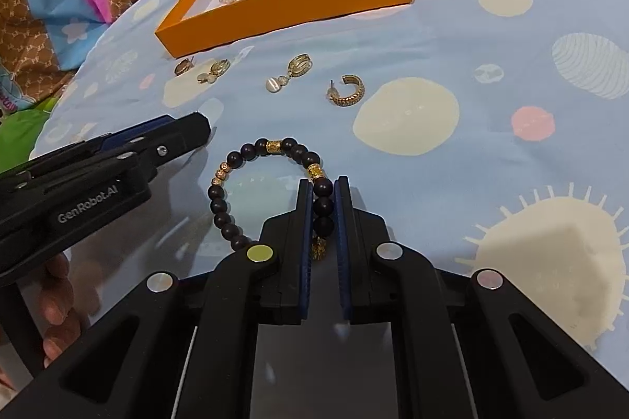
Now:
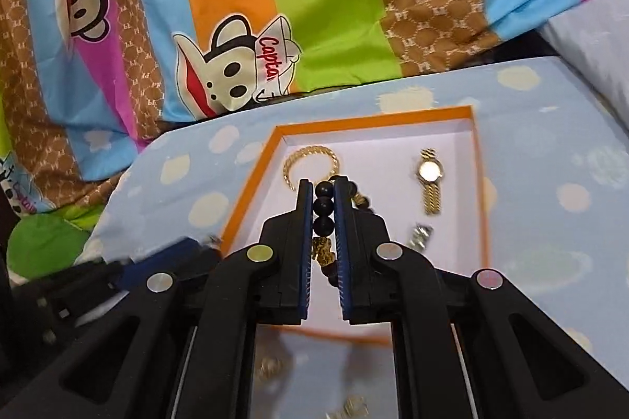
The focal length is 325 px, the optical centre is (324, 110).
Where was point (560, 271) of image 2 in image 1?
out of view
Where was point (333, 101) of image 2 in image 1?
out of view
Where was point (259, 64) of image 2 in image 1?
out of view
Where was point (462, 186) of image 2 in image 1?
out of view
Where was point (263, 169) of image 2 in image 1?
out of view
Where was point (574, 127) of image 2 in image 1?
out of view
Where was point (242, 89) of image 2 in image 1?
out of view
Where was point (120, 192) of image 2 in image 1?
[96, 47]
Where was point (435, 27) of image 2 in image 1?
out of view
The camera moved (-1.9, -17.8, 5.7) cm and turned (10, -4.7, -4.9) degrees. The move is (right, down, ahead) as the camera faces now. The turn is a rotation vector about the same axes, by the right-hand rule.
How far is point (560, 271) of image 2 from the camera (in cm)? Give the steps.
Match in image 1: out of view, so can't triangulate
Depth ≈ 15.6 cm
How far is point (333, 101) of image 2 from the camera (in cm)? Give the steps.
Match in image 1: out of view, so can't triangulate
Depth ≈ 40.8 cm
